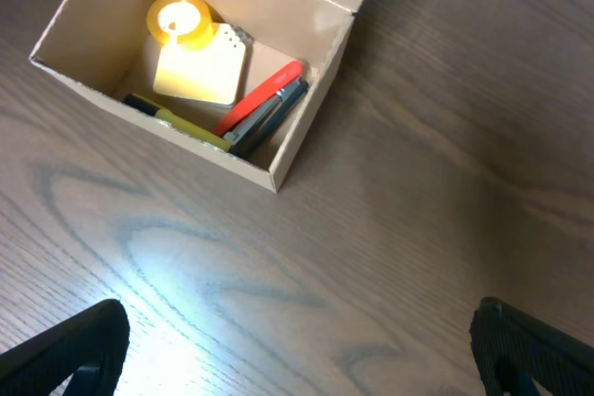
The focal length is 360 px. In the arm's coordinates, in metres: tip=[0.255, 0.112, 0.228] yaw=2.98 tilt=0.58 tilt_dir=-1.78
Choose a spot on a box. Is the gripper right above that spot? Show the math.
Box: at (92, 47)
Where the gripper would land: (288, 273)
Offset right in the picture ≈ -0.165 m
Offset up in the picture ≈ 0.184 m
Picture right, in the arm's axes = (cos(yaw), sin(yaw)) = (cos(2.98), sin(2.98)) = (-0.987, 0.161)
Picture up, in the arm's axes = (-sin(yaw), cos(yaw)) = (-0.161, -0.987)
Move = offset right × picture right + offset up × picture up = -0.165 × (-0.987, 0.161) + 0.184 × (-0.161, -0.987) = (0.133, -0.208) m
Goal = tip + move = (0.255, 0.112) + (0.133, -0.208) = (0.388, -0.096) m
Length of the move = √(0.133² + (-0.208)²) = 0.247 m
Lined up (within 0.02 m)? 0.247 ≥ 0.02, so no
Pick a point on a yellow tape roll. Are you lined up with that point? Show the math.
Yellow tape roll: at (180, 25)
Where the gripper would land: (288, 273)
Offset right in the picture ≈ -0.104 m
Offset up in the picture ≈ 0.227 m
Picture right, in the arm's axes = (cos(yaw), sin(yaw)) = (cos(2.98), sin(2.98)) = (-0.987, 0.161)
Picture up, in the arm's axes = (-sin(yaw), cos(yaw)) = (-0.161, -0.987)
Move = offset right × picture right + offset up × picture up = -0.104 × (-0.987, 0.161) + 0.227 × (-0.161, -0.987) = (0.066, -0.241) m
Goal = tip + move = (0.255, 0.112) + (0.066, -0.241) = (0.321, -0.129) m
Length of the move = √(0.066² + (-0.241)²) = 0.250 m
Lined up (within 0.02 m)? 0.250 ≥ 0.02, so no
